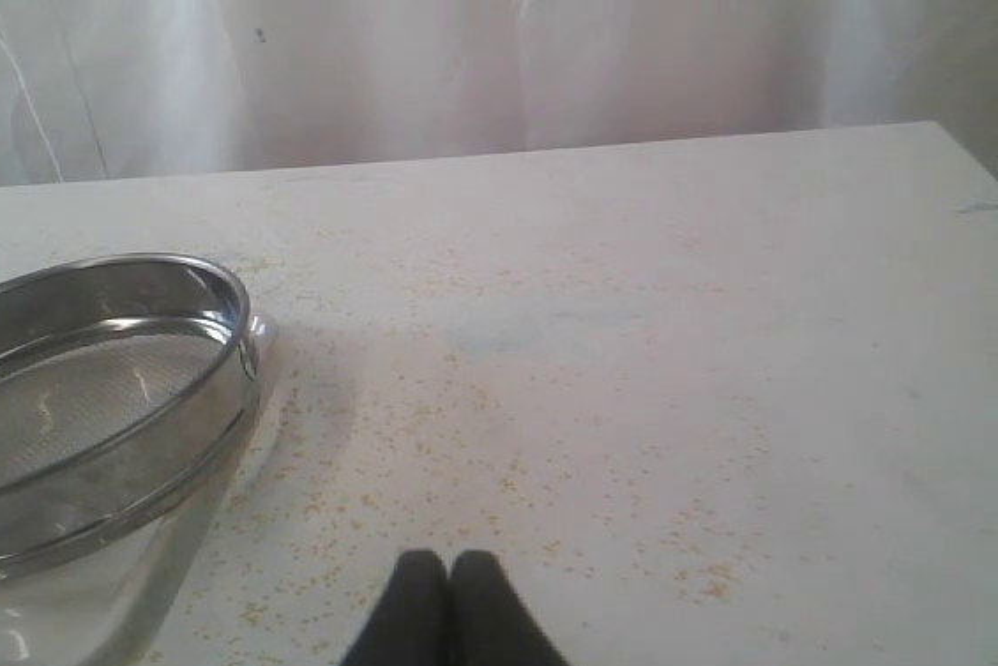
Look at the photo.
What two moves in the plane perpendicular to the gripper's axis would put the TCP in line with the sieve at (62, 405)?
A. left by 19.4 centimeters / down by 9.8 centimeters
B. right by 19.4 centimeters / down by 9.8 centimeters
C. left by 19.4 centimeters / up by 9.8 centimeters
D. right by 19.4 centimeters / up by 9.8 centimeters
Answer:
A.
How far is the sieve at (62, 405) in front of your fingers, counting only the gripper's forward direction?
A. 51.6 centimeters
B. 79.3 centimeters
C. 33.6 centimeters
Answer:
C.
